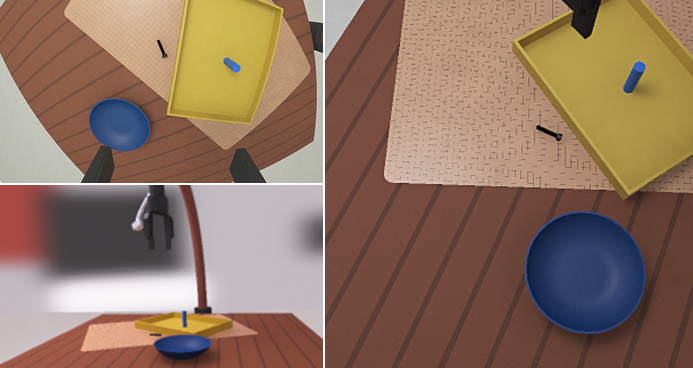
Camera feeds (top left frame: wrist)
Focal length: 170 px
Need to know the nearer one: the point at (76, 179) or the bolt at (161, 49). the bolt at (161, 49)
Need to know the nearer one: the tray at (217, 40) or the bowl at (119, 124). the tray
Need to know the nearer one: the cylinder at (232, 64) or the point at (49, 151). the cylinder at (232, 64)
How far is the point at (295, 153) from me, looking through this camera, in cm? 154 cm
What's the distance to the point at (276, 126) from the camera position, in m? 0.46 m
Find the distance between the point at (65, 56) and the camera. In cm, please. 40 cm
